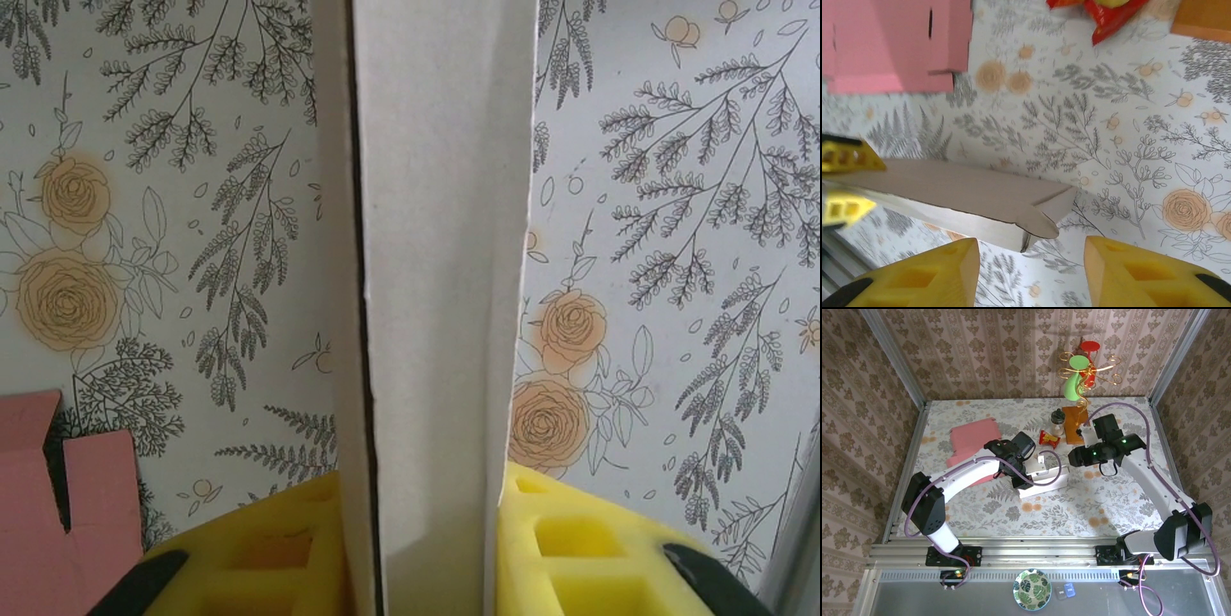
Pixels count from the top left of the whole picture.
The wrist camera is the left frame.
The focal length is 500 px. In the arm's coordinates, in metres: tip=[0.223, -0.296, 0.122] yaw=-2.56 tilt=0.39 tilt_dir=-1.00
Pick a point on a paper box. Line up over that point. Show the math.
Paper box: pixel (51, 520)
Going straight down, the gripper lands at: (424, 491)
Error right in the image: about -0.141 m
Error up in the image: about -0.049 m
Image right, in the arm's axes = (cos(yaw), sin(yaw)) = (cos(-2.56), sin(-2.56)) = (-0.836, -0.549)
Image up, in the arm's axes = (-sin(yaw), cos(yaw)) = (0.549, -0.836)
Move = error right * image right + error up * image up = -0.141 * (-0.836, -0.549) + (-0.049) * (0.549, -0.836) = (0.091, 0.118) m
Goal = tip + move = (0.223, -0.296) + (0.091, 0.118) = (0.314, -0.178) m
Distance to move = sqrt(0.091^2 + 0.118^2) = 0.149 m
Lined up to begin with (within 0.02 m)? 0.149 >= 0.02, so no
